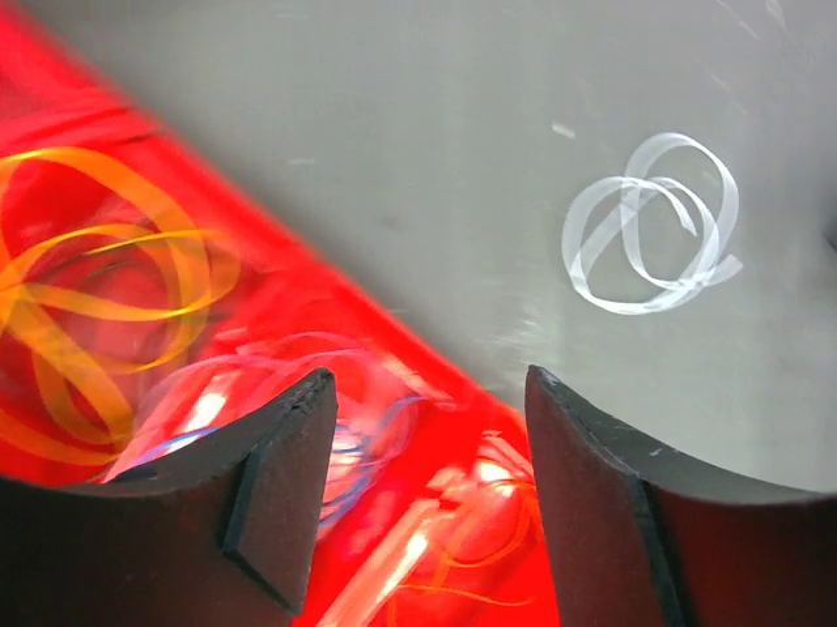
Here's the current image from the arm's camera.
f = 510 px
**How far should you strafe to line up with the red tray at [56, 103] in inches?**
6.8 to the left

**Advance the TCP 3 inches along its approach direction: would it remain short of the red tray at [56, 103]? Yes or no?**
Yes.

